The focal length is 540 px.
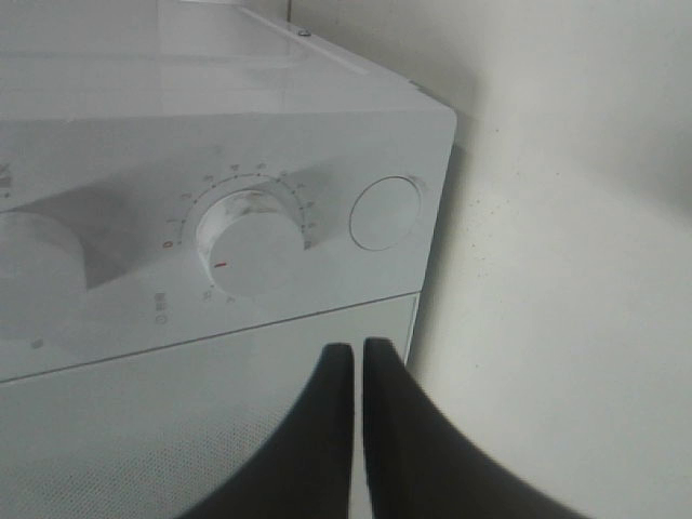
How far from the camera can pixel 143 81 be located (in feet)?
0.67

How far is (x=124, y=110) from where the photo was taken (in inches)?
6.79

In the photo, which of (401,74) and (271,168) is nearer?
(271,168)

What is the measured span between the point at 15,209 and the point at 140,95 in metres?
0.05

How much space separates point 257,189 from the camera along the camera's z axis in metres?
0.20

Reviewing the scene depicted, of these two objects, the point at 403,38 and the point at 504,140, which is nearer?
the point at 504,140

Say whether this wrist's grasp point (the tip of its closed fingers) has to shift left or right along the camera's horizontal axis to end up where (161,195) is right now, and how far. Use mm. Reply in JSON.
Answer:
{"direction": "left", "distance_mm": 63}

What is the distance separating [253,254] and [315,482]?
133 mm

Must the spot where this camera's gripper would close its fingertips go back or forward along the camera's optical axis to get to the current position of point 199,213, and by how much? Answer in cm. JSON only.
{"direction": "forward", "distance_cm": 7.4}

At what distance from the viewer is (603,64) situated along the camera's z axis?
18.5 centimetres

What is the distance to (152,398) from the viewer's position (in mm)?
227

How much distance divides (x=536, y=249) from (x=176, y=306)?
14.2 centimetres

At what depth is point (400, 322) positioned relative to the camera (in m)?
0.27

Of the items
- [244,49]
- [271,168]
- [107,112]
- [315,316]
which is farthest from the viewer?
[244,49]

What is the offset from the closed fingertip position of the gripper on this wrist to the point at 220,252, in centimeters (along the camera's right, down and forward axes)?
(-4.4, -2.7, 6.8)

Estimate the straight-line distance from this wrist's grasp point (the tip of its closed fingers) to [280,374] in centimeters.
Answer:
14.0

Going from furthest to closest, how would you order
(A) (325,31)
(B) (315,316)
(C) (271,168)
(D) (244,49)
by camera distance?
(A) (325,31)
(D) (244,49)
(B) (315,316)
(C) (271,168)

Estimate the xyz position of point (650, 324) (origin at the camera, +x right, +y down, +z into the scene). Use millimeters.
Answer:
(96, 27, 173)

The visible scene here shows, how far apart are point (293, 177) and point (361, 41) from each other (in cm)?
16.1

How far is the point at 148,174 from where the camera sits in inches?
7.11

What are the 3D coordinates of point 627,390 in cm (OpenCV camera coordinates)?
(9.3, 5.0, 18.1)

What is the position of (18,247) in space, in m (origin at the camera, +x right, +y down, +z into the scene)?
(-0.097, 0.002, 0.162)

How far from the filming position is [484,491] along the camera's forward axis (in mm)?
67

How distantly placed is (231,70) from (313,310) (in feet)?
0.36

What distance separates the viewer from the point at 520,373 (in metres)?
0.22

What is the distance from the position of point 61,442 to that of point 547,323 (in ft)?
0.65
